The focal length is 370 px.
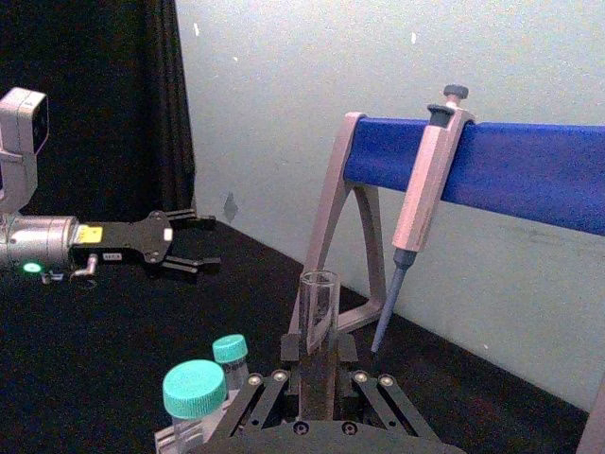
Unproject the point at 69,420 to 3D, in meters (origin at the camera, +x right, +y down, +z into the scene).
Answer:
(-0.211, 0.177, 0.337)

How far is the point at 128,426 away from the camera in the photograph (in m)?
0.331

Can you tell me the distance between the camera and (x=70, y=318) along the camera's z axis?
1.653 ft

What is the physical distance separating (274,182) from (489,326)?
456 millimetres

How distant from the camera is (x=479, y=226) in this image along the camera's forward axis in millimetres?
417

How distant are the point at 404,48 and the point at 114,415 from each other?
0.509 m

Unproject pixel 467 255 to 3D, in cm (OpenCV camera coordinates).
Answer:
(19.5, 3.3, 43.4)

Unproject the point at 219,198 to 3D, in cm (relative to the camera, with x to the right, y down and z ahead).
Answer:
(-20.4, -7.4, 94.3)

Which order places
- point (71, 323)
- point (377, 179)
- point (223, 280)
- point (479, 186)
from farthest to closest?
point (223, 280) → point (71, 323) → point (377, 179) → point (479, 186)

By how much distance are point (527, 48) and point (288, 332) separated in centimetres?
38.5

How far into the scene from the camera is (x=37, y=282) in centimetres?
60.8

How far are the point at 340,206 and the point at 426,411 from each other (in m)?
0.221

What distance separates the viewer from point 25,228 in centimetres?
36.1

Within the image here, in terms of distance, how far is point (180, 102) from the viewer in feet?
3.214

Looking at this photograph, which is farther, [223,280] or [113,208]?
[113,208]

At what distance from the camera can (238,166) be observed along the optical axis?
2.749 ft

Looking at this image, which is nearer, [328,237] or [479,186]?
[479,186]

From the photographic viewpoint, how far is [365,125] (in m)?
0.386

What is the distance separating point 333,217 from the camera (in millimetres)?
409

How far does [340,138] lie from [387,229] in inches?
6.68

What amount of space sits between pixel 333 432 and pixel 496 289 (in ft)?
1.244

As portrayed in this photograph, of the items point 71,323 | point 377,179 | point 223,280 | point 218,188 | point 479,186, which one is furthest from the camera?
point 218,188

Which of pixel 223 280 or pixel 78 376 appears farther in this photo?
pixel 223 280
